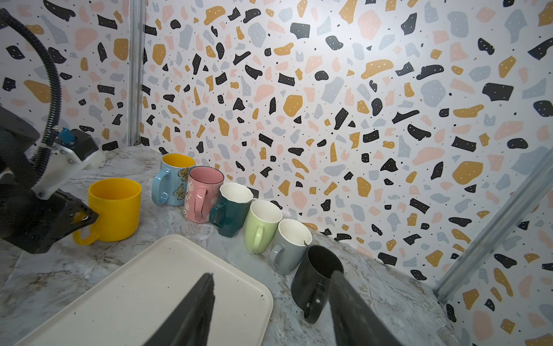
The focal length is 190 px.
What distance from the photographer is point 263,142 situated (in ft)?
2.181

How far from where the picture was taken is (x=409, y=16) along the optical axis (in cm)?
47.6

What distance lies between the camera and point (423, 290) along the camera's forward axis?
0.565 meters

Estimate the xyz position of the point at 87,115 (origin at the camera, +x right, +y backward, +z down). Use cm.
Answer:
(-60.1, -63.0, -16.9)

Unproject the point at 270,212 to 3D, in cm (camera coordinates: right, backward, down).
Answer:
(-0.4, -50.1, 9.9)

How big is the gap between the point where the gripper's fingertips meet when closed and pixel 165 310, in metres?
0.326

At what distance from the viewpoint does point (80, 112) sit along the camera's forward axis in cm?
61.1

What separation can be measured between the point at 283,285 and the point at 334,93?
49.3 centimetres

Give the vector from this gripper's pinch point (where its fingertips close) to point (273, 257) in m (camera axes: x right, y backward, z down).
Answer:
(0.004, -0.295, 0.112)

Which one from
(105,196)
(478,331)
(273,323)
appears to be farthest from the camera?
(478,331)

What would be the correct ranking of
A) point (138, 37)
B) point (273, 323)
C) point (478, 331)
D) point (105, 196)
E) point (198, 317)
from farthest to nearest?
point (138, 37), point (478, 331), point (105, 196), point (273, 323), point (198, 317)

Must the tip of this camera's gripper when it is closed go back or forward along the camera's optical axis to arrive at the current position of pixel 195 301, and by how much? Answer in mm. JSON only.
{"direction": "back", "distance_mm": 21}

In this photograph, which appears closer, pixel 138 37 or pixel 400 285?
pixel 400 285

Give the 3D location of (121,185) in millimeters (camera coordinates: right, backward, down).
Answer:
(-317, -409, 28)

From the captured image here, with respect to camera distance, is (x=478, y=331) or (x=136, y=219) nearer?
(x=136, y=219)

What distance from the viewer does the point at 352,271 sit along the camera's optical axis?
0.540 meters

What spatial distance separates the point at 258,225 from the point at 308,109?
0.361 m

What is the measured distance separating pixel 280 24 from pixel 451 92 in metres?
0.482

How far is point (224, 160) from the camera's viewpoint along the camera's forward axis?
726 millimetres

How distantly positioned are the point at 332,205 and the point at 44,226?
2.090 ft

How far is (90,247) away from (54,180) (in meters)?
0.175

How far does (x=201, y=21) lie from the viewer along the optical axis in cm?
61.1

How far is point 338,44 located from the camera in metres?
0.531

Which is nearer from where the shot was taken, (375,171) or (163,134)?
(375,171)

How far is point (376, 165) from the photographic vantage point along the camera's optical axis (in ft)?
1.902

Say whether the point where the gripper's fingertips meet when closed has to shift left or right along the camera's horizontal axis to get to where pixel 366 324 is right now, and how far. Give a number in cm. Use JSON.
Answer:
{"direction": "right", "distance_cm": 3.2}

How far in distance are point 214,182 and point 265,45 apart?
1.337 ft
